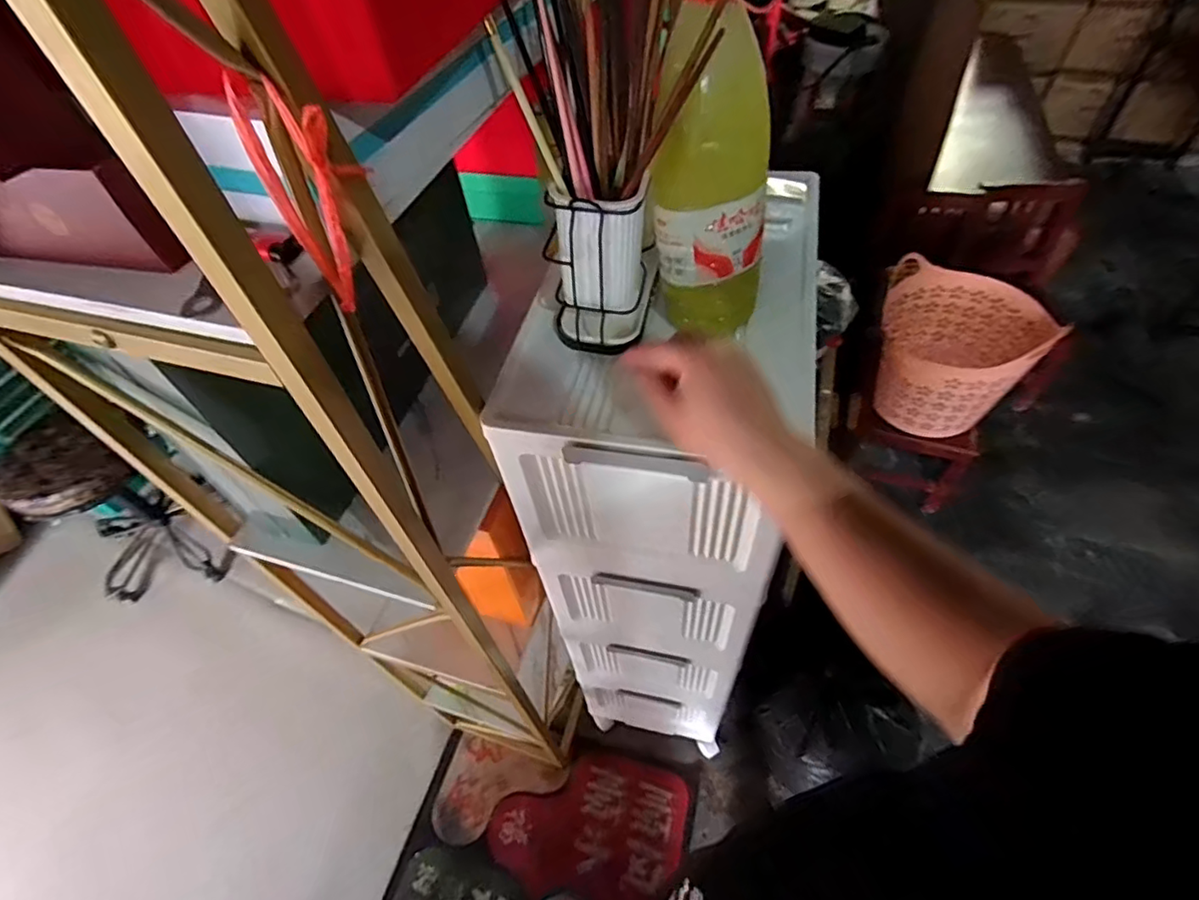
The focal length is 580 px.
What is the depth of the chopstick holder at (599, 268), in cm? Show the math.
Edge pixels: (594, 200), (610, 354)
Real size ≈ 14.5 cm
Size in the image = √((610 − 594)² + (354 − 200)²) = 155 px
Distance = focal length × real size ÷ size in the image = 580 × 14.5 ÷ 155 = 54.3 cm
